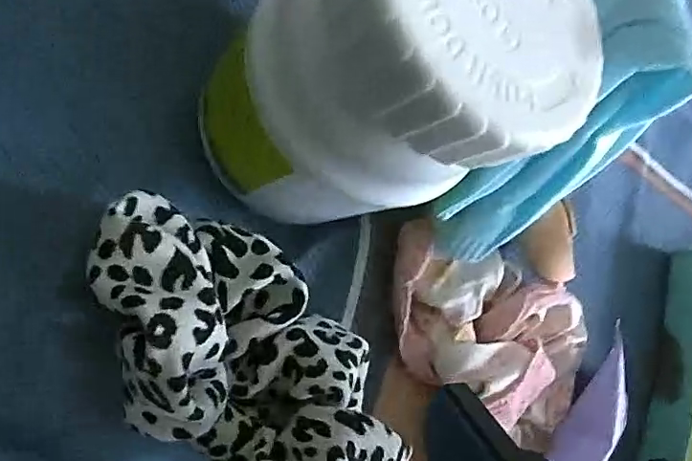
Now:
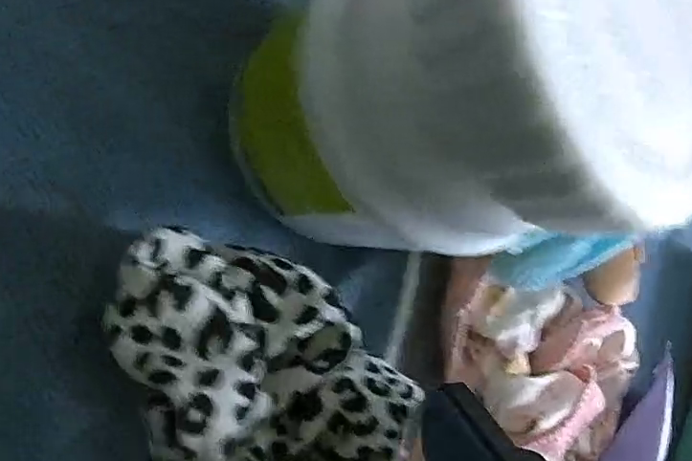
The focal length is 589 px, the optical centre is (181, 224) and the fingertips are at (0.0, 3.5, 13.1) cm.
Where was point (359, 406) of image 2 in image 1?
[309, 352]
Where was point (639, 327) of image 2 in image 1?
[588, 305]
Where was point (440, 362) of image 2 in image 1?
[394, 331]
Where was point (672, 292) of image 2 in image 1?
[625, 281]
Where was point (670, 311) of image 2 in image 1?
[625, 299]
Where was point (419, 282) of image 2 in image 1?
[370, 259]
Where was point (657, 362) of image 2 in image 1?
[611, 342]
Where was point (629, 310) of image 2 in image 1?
[573, 287]
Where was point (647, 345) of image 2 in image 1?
[599, 326]
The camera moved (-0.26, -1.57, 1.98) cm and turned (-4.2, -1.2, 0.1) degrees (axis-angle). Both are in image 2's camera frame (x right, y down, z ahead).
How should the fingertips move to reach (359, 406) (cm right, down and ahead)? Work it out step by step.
In image 1: (309, 352)
Lens distortion: too large to triangulate
Estimated depth ≈ 10.6 cm
Right of the camera ≈ 3.4 cm
Down from the camera ≈ 3.5 cm
From the fingertips = (right, down, depth) - fingertips = (3.4, 3.5, 10.6) - (0.0, 3.5, 13.1) = (3.4, 0.0, -2.5) cm
Between the fingers? maybe
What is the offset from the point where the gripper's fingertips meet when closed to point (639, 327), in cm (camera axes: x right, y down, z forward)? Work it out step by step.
In image 1: (588, 305)
Lens distortion: too large to triangulate
Estimated depth ≈ 15.6 cm
Right of the camera ≈ 15.9 cm
Down from the camera ≈ 3.6 cm
From the fingertips = (right, down, depth) - fingertips = (15.9, 3.6, 15.6) - (0.0, 3.5, 13.1) = (15.9, 0.1, 2.5) cm
Between the fingers? no
